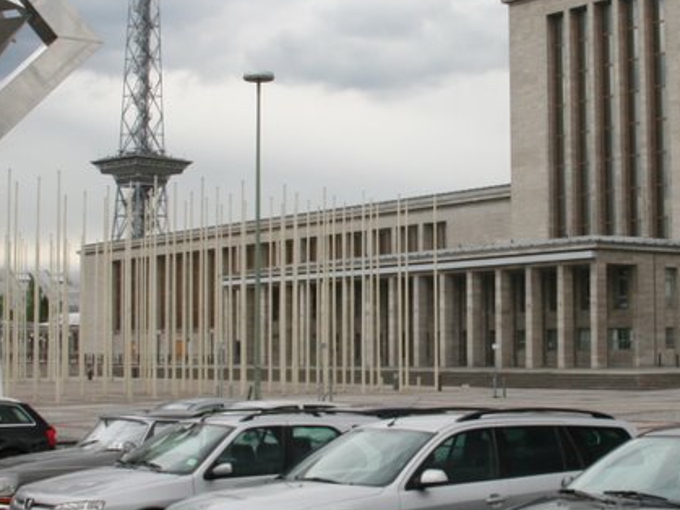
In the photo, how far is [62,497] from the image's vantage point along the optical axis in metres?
12.7

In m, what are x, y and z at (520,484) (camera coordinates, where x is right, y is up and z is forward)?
(1.54, -1.96, 11.50)

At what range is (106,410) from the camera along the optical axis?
44.0m

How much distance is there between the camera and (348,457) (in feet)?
38.6

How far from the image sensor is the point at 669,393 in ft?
184

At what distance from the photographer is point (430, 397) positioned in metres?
53.0

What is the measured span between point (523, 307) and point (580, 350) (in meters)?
4.94

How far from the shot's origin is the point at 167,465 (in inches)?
529

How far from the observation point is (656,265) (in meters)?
67.5

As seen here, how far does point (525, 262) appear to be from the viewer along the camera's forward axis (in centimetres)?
7024

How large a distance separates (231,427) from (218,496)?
2.36 meters

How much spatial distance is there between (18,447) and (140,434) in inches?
222

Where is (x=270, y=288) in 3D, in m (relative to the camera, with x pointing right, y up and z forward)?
(-3.99, -1.92, 78.30)

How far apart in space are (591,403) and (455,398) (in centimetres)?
528

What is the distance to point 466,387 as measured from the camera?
6550 cm

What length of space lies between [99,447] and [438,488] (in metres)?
6.82

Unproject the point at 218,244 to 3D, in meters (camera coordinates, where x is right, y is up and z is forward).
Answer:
(-4.95, 0.43, 55.56)
